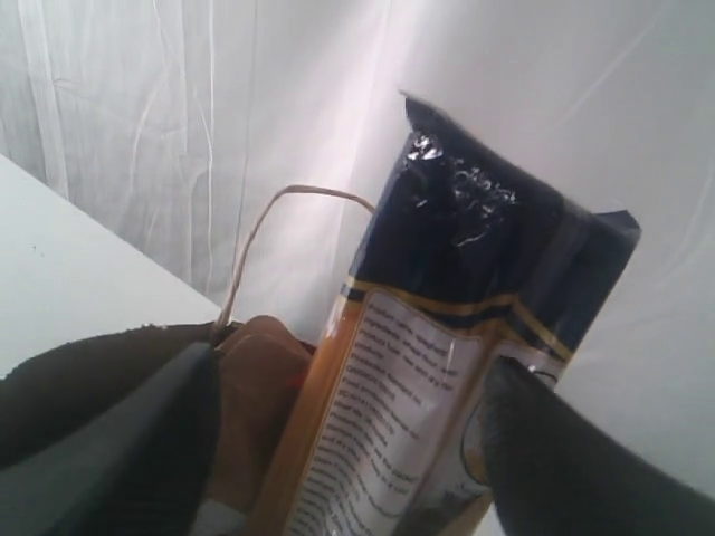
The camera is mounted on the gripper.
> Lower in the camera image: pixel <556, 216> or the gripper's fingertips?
The gripper's fingertips
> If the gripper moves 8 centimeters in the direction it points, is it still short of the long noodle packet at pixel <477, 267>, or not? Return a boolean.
false
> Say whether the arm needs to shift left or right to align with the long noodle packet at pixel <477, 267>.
Right!
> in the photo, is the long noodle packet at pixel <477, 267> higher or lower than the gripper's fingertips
Higher
